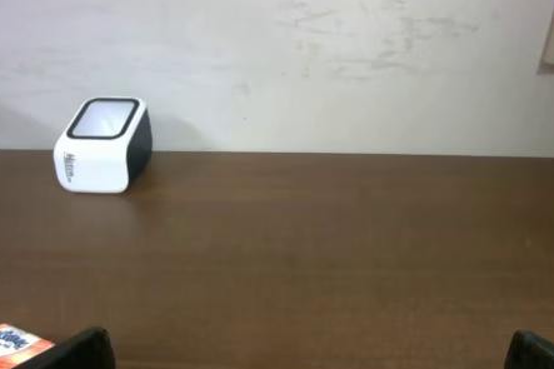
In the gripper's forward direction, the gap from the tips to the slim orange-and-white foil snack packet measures 13.0 cm.
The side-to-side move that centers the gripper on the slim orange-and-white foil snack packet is 20.0 cm to the left.
